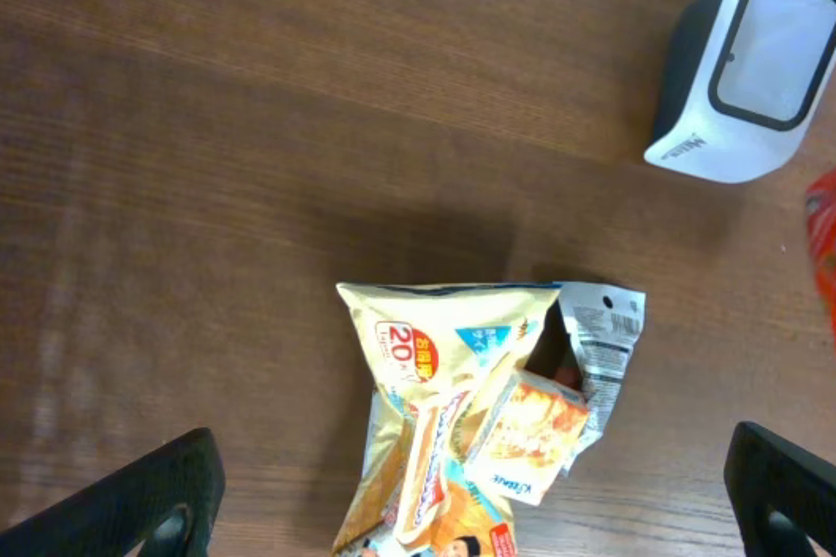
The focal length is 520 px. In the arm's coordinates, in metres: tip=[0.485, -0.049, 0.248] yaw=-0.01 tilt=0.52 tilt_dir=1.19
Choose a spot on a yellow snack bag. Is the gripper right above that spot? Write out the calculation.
Yellow snack bag: at (447, 336)
Spot straight below the gripper: (404, 344)
Gap right in the picture ≈ 0.023 m
Gap up in the picture ≈ 0.004 m
Picture right, in the arm's axes = (cos(yaw), sin(yaw)) = (cos(-0.01), sin(-0.01)) = (1.000, -0.010)
Picture up, in the arm's axes = (-sin(yaw), cos(yaw)) = (0.010, 1.000)
Move = gap right · picture right + gap up · picture up = 0.023 · (1.000, -0.010) + 0.004 · (0.010, 1.000) = (0.023, 0.004) m
Target = tip + move = (0.485, -0.049) + (0.023, 0.004) = (0.508, -0.045) m
Distance to move = √(0.023² + 0.004²) = 0.023 m
Lined up (within 0.02 m)? 0.023 ≥ 0.02, so no
